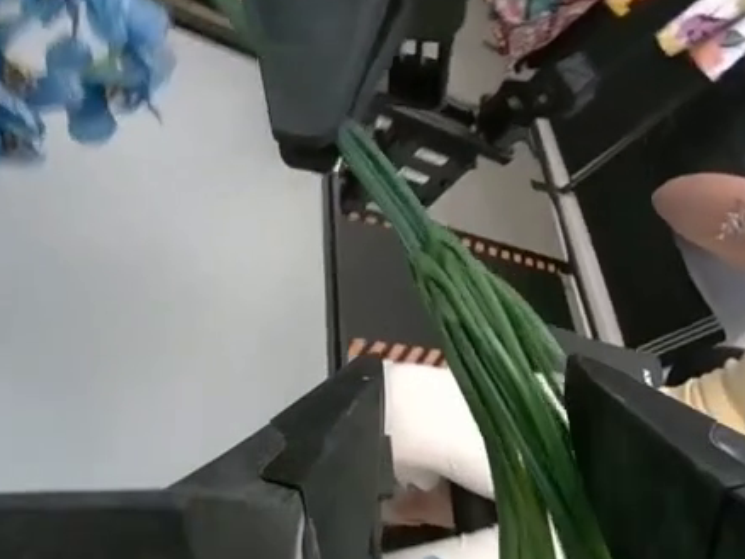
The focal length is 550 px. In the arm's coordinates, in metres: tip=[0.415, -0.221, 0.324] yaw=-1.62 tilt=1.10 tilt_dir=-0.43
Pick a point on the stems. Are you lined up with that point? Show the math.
Stems: at (470, 330)
Where the gripper would land if lowered straight down: (476, 381)
Gap right in the image ≈ -0.009 m
Gap up in the image ≈ 0.005 m
Image right, in the arm's axes = (cos(yaw), sin(yaw)) = (cos(-1.62), sin(-1.62)) = (-0.049, -0.999)
Image up, in the arm's axes = (-sin(yaw), cos(yaw)) = (0.999, -0.049)
Move = gap right × image right + gap up × image up = -0.009 × (-0.049, -0.999) + 0.005 × (0.999, -0.049) = (0.005, 0.009) m
Goal = tip + move = (0.415, -0.221) + (0.005, 0.009) = (0.420, -0.212) m
Distance to move = √(0.005² + 0.009²) = 0.010 m
Lined up (within 0.02 m)? 0.010 < 0.02, so yes
